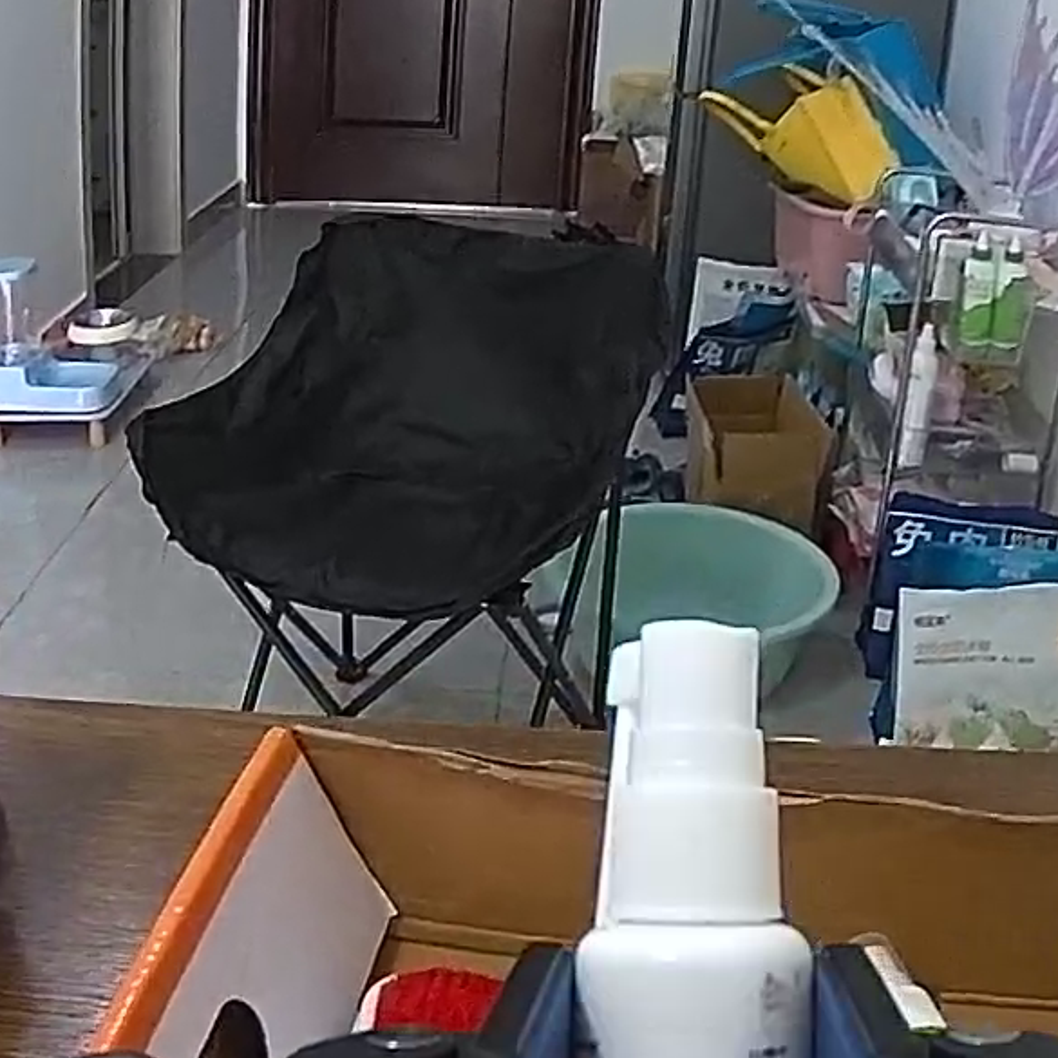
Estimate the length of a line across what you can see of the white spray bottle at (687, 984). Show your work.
True size: about 2.4 cm
Opposite edges: (576, 984), (811, 984)
Size in the image = 811 - 576 = 235 px
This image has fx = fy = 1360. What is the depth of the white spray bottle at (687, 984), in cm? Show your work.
Depth = focal length * true size / size in the image = 1360 * 2.4 / 235 = 13.9 cm
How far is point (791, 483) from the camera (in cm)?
215.9
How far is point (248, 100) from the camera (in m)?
4.179
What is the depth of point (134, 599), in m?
2.013
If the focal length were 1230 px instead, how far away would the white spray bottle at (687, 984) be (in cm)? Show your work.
Depth = focal length * true size / size in the image = 1230 * 2.4 / 235 = 12.6 cm
